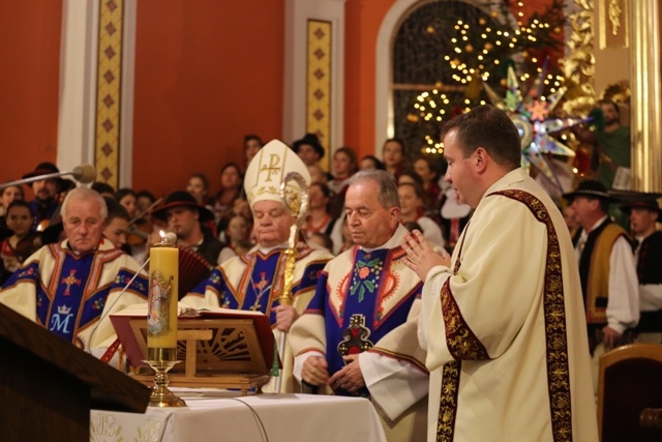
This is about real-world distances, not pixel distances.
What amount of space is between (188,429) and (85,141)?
1190cm

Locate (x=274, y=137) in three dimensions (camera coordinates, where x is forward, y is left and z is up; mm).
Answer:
(20784, 680, 1011)

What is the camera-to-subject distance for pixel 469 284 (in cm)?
552

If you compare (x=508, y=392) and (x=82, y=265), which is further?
(x=82, y=265)

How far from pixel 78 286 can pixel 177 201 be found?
344cm

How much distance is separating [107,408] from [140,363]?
287 cm

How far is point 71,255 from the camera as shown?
915 centimetres

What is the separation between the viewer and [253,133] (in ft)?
66.3

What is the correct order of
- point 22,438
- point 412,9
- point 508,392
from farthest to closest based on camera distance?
point 412,9 > point 508,392 > point 22,438

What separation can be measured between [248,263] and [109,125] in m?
8.52

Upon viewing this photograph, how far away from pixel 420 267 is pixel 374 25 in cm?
1640

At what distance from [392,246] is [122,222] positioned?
4.17 metres

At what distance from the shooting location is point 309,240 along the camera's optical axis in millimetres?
12963

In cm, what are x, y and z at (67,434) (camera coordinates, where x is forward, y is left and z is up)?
(306, 47, -38)

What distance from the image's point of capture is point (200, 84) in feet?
63.4

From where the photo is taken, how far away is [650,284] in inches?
508

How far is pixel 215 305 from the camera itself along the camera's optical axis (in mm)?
8939

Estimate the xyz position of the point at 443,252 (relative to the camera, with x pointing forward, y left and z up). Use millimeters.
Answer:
(6984, -455, -126)

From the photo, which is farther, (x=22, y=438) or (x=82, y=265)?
(x=82, y=265)

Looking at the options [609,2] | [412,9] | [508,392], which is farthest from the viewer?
[412,9]

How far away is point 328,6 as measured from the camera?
849 inches

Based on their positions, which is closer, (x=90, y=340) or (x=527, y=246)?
(x=527, y=246)

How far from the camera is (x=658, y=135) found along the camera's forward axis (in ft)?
50.4
